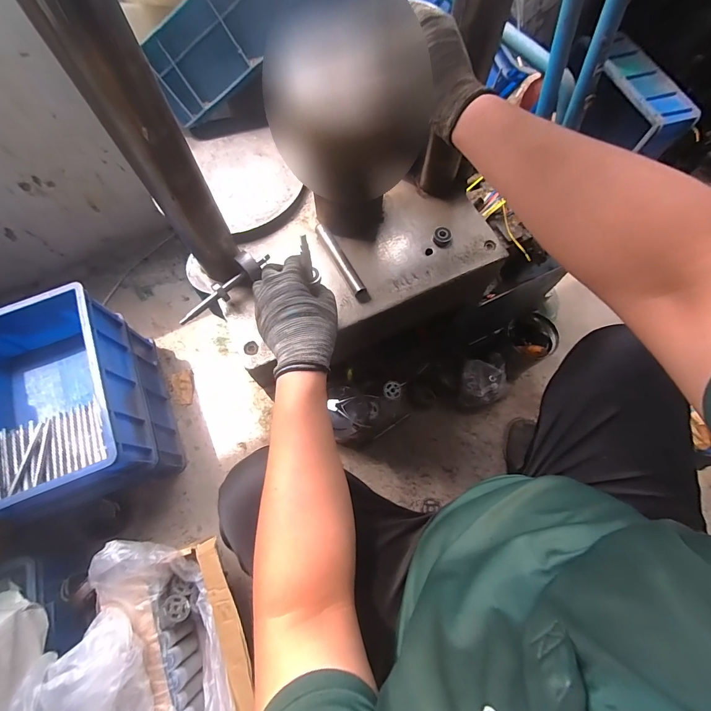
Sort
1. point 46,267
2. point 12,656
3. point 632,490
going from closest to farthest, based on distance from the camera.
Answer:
point 632,490 < point 12,656 < point 46,267

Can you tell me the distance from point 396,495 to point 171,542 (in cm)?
53.8

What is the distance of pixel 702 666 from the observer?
178 millimetres

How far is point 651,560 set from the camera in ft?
0.768

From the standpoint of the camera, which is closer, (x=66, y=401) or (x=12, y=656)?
(x=12, y=656)

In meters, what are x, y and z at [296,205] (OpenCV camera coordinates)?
(-0.100, -0.255, 0.602)

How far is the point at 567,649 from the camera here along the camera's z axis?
0.212 m

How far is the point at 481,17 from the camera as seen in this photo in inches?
15.40

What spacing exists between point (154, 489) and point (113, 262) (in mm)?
725

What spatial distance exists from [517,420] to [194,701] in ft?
2.916

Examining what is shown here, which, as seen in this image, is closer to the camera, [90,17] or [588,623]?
[588,623]

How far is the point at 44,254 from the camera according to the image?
0.993 meters

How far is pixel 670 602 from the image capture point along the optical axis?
0.206 meters

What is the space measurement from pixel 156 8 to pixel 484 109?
638mm

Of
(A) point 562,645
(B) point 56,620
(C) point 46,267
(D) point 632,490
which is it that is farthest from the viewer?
(C) point 46,267

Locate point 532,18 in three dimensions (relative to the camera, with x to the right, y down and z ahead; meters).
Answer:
(0.548, -1.044, 1.095)

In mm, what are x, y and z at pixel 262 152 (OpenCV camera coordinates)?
(-166, -363, 630)

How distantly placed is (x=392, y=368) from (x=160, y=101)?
71.8 centimetres

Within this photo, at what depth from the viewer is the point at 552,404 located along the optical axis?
582 millimetres

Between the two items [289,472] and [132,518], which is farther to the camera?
[132,518]

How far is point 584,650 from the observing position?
20.9 cm

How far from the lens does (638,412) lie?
45.1cm

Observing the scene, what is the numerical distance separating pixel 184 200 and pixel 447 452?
0.763 meters
